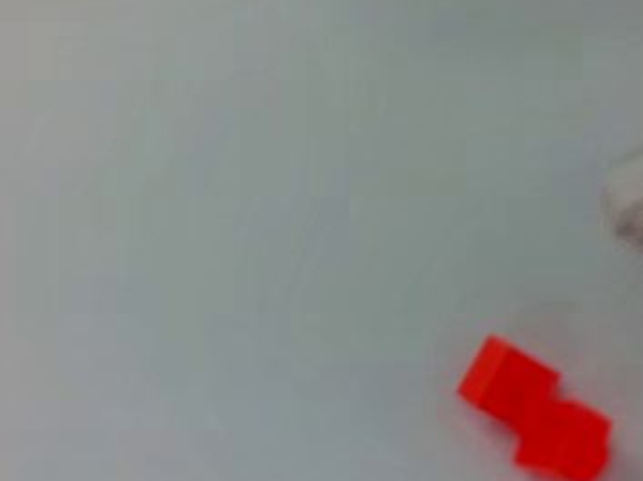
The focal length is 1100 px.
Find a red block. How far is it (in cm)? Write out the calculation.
Location: (509, 385)
Edge pixels: (472, 363), (548, 409)
Size in the image = √((548 - 472)² + (409 - 363)²) = 89 px
True size ≈ 1.9 cm
Distance = focal length · true size / size in the image = 1100 · 1.9 / 89 = 23.5 cm
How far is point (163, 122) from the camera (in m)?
0.280
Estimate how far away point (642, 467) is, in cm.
24.3
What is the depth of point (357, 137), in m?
0.274
